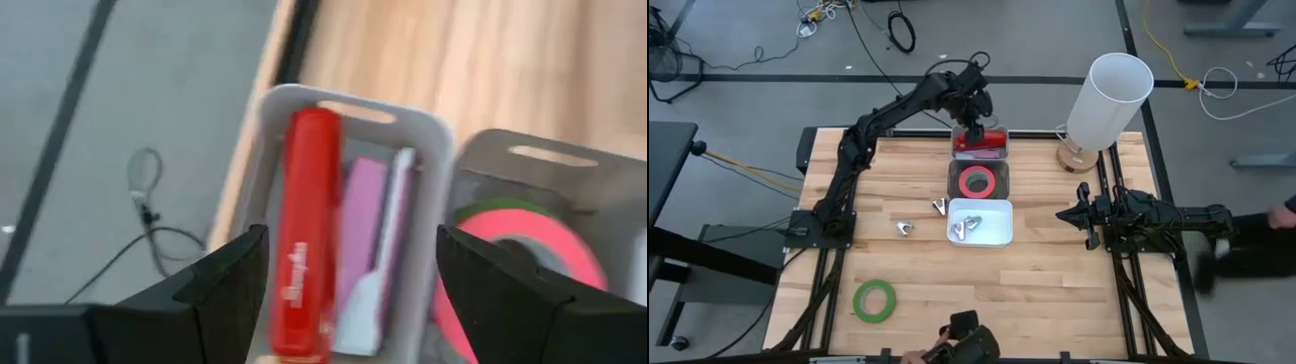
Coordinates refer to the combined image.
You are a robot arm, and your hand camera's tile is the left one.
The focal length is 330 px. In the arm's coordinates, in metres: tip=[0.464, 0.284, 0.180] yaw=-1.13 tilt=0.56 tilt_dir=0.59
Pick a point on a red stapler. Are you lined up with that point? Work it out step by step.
Red stapler: at (306, 233)
Where the gripper would land: (357, 249)
Error right in the picture: about -0.029 m
Error up in the picture: about 0.008 m
Picture right, in the arm's axes = (cos(yaw), sin(yaw)) = (cos(-1.13), sin(-1.13)) = (0.427, -0.904)
Picture up, in the arm's axes = (-sin(yaw), cos(yaw)) = (0.904, 0.427)
Move = error right * picture right + error up * picture up = -0.029 * (0.427, -0.904) + 0.008 * (0.904, 0.427) = (-0.005, 0.030) m
Goal = tip + move = (0.464, 0.284) + (-0.005, 0.030) = (0.459, 0.314) m
Length of the move = sqrt((-0.005)^2 + 0.030^2) = 0.030 m
Lined up (within 0.02 m)? 0.030 >= 0.02, so no
